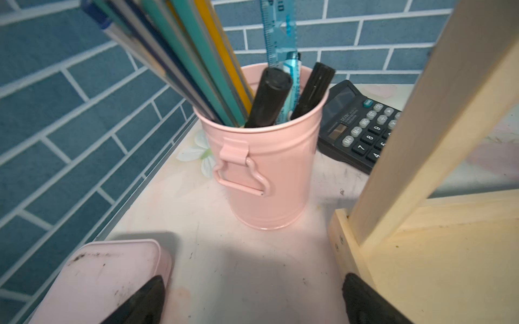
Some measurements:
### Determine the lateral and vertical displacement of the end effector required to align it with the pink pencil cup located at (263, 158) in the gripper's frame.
Right by 0.2 inches and up by 1.8 inches.

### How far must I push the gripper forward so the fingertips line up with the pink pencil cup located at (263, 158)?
1.7 inches.

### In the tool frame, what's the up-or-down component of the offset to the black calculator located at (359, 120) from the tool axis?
Up by 1.5 inches.

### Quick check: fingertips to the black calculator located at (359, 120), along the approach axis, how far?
7.0 inches.

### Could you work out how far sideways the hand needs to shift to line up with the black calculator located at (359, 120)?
Right by 5.5 inches.

